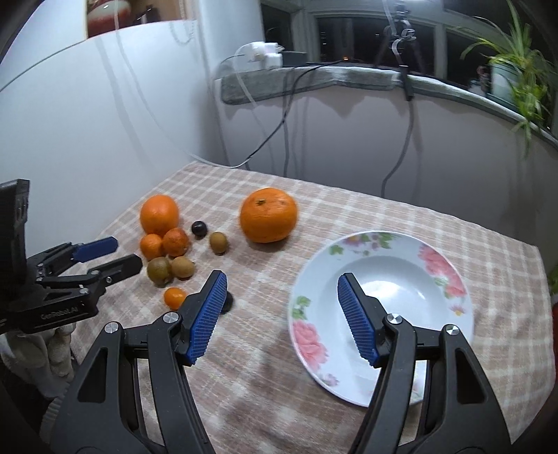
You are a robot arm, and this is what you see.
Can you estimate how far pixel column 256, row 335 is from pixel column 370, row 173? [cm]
41.2 centimeters

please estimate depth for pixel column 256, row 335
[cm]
16.0 centimeters

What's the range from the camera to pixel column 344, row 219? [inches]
10.3 inches

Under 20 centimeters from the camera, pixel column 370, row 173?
No

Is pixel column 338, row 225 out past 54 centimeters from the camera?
No

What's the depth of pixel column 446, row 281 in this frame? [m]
0.153 meters

